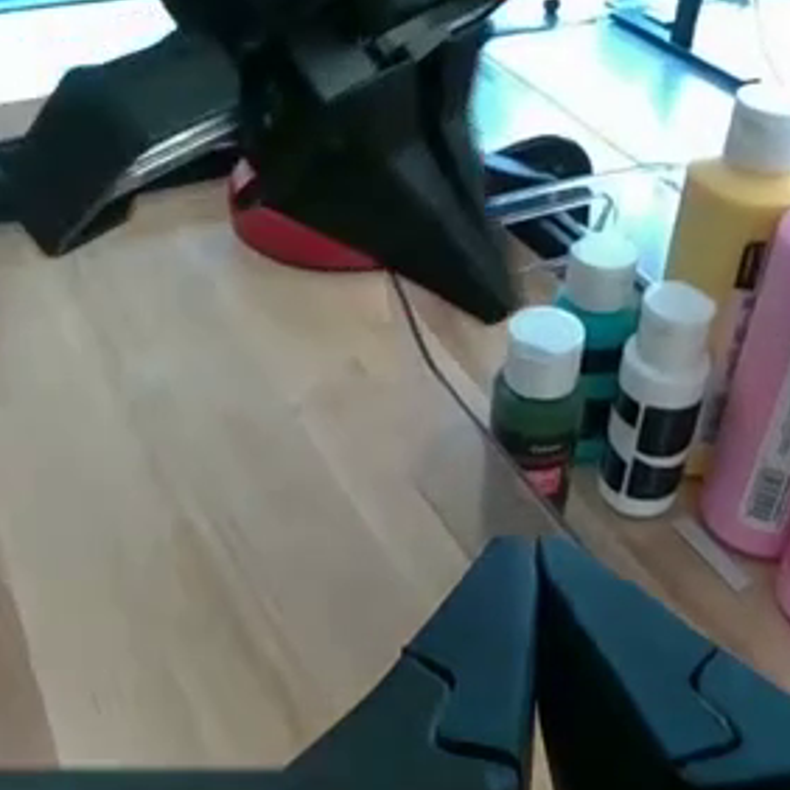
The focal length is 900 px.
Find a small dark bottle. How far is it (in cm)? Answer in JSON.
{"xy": [536, 402], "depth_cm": 32.1}
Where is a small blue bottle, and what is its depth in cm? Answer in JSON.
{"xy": [598, 295], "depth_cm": 35.3}
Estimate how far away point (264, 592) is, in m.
0.348
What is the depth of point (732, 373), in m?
0.354
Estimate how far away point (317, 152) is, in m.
0.226
